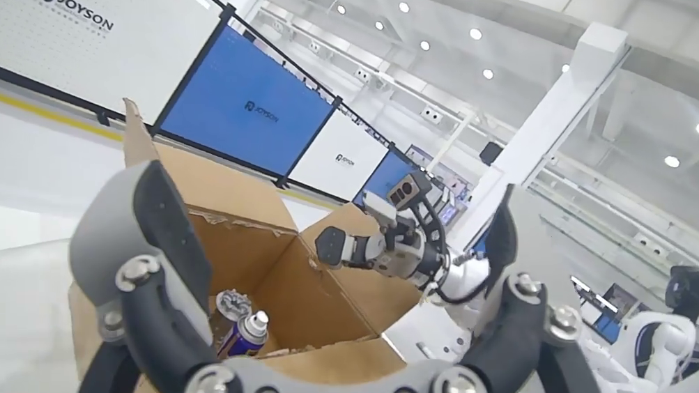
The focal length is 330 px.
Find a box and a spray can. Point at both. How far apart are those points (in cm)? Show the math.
Box: at (333, 313), depth ≈ 51.9 cm
Spray can: at (247, 338), depth ≈ 38.7 cm
Difference in the image plane ≈ 10.4 cm
Depth difference = 51.9 − 38.7 = 13.2 cm
Straight-line distance = √(difference in the image plane² + depth difference²) = √(10.4² + 13.2²) = 16.8 cm
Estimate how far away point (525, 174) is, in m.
5.821
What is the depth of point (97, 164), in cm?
180.7
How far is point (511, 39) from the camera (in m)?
6.331
